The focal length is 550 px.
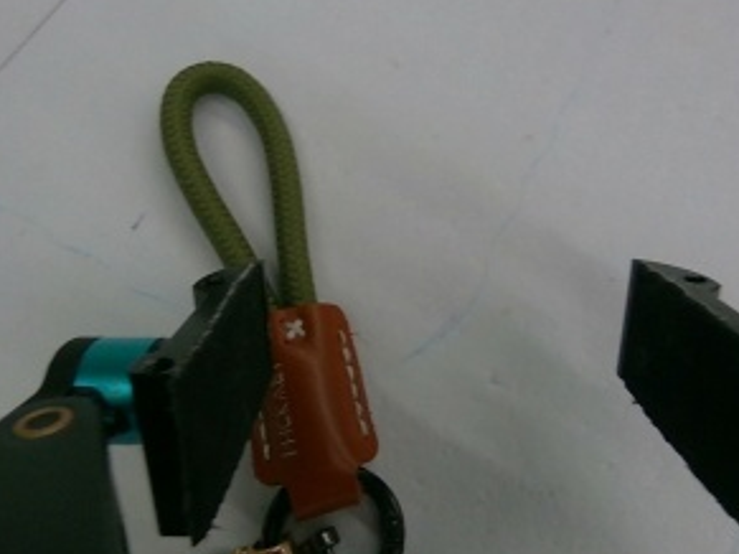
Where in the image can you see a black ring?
(384,519)

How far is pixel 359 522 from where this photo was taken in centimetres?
11.2

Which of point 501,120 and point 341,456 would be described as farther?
point 501,120

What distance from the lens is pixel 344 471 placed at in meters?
0.103

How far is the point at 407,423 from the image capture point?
0.118 metres

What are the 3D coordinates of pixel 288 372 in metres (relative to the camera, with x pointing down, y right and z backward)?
(0.019, -0.016, -0.108)

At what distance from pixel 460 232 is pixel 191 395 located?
0.081m

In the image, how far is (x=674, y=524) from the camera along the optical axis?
11.3 cm

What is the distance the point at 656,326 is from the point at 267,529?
0.080 meters

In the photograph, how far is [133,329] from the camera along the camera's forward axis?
0.122 meters

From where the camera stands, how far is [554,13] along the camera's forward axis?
149mm

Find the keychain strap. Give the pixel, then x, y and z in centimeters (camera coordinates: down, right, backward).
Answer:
(280,316), at (0.8, -1.8, -11.1)

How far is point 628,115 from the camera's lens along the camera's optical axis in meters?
0.141

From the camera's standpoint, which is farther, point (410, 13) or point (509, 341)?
point (410, 13)

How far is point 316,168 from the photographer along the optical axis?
134mm

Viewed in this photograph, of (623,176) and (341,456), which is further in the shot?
(623,176)

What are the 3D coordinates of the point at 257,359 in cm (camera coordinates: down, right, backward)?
(1.5, -2.1, -10.3)

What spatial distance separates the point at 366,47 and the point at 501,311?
0.253ft

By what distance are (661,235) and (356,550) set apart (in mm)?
100
